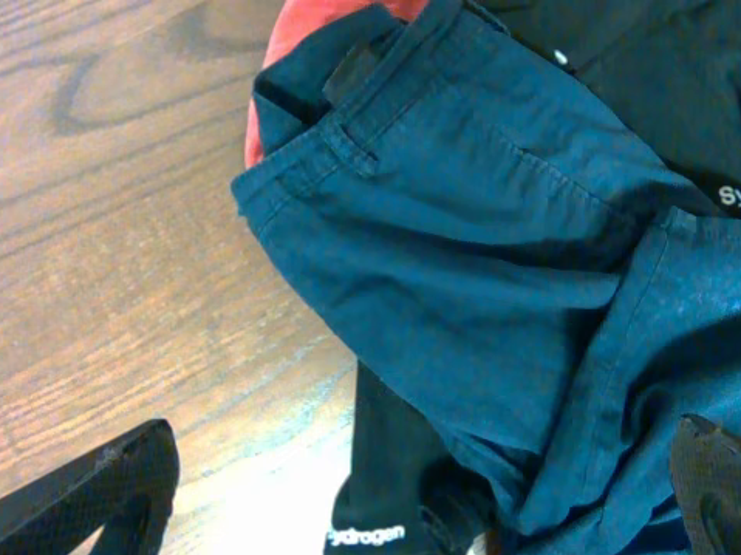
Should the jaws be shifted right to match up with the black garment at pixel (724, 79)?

yes

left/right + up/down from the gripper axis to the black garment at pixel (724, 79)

right by 19.4 cm; up by 5.4 cm

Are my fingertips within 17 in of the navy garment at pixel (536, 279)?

yes

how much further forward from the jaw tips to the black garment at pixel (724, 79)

about 27.2 cm

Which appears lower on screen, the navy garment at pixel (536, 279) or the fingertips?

the fingertips

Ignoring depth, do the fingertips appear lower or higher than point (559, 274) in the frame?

lower

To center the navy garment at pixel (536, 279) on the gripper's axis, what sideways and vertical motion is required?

right by 6.0 cm; down by 4.0 cm

